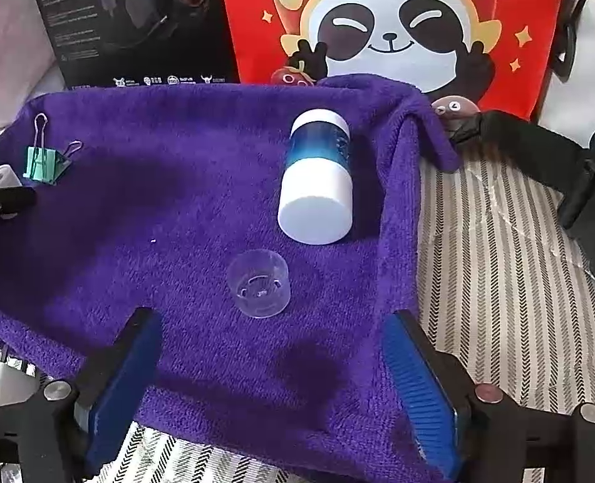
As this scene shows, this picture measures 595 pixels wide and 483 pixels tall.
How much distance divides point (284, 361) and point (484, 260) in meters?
0.115

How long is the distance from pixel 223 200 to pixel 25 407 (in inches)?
6.72

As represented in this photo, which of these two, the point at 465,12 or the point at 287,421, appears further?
the point at 465,12

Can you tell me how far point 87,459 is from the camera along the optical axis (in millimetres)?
59

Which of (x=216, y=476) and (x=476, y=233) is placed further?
(x=476, y=233)

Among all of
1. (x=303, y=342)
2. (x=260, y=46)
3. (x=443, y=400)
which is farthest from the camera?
(x=260, y=46)

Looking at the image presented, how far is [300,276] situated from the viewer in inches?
7.22

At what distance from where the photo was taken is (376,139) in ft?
0.750

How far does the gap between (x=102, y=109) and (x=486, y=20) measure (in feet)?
0.964

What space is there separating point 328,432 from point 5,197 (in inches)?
9.53

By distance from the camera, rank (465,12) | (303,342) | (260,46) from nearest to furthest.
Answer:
1. (303,342)
2. (465,12)
3. (260,46)

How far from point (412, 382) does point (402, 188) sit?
106 mm

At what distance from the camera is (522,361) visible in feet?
0.485

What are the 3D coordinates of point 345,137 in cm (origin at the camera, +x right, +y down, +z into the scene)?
(2.7, -5.8, 20.7)

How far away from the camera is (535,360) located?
14.7 cm

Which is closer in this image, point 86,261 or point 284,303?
point 284,303

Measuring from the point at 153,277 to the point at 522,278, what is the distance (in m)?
0.192

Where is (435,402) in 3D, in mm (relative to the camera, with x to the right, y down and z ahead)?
(32, 38, 80)

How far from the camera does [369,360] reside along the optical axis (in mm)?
144

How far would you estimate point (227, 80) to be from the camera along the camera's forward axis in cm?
29.2

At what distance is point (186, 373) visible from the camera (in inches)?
6.08

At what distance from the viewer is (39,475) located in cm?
4.7

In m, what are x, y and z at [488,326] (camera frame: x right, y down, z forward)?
(0.090, 0.041, 0.162)
